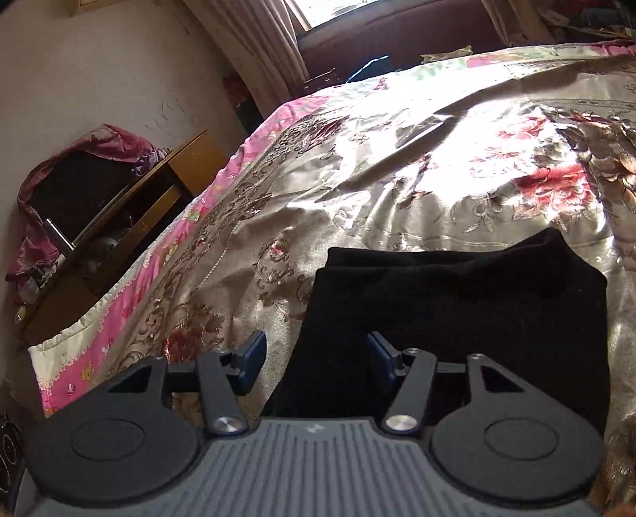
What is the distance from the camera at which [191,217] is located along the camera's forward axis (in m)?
0.715

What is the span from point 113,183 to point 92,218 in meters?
0.228

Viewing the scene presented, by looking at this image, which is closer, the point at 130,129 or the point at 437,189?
the point at 437,189

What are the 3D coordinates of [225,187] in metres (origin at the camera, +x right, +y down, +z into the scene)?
(-0.243, -0.213, 0.773)

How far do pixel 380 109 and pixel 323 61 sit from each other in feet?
5.317

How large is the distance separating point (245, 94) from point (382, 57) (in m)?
1.215

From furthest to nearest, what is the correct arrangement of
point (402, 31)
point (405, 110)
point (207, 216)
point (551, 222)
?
point (402, 31) > point (207, 216) > point (405, 110) > point (551, 222)

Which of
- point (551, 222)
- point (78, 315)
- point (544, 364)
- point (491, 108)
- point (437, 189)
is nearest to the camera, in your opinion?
point (544, 364)

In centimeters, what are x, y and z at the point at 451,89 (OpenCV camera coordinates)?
(32.2, -41.1, 54.6)

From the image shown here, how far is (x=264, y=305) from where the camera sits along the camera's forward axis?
309 millimetres

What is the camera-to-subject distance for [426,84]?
658 mm

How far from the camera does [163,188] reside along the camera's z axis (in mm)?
1243

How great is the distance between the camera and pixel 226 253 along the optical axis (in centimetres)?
45.2

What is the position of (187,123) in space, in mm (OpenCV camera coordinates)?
(-942, -1049, 1868)

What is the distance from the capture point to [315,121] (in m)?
0.799

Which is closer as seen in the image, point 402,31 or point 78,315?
point 78,315

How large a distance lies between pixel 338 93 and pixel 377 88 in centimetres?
23.5

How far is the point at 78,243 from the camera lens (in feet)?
2.960

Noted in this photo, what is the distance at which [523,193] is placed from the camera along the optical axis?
23.5 centimetres

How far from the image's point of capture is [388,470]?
0.142 feet

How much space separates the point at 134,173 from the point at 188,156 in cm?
28.5

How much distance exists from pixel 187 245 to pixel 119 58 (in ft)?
6.150

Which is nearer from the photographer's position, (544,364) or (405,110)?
(544,364)
